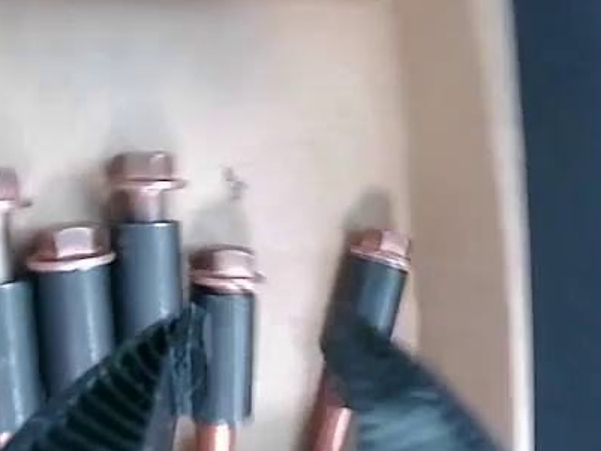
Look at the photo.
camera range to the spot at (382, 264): 23.7 cm
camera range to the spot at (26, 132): 18.1 cm
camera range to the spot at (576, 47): 31.8 cm
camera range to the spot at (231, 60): 21.6 cm
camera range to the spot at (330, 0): 23.4 cm
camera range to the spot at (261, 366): 22.4 cm
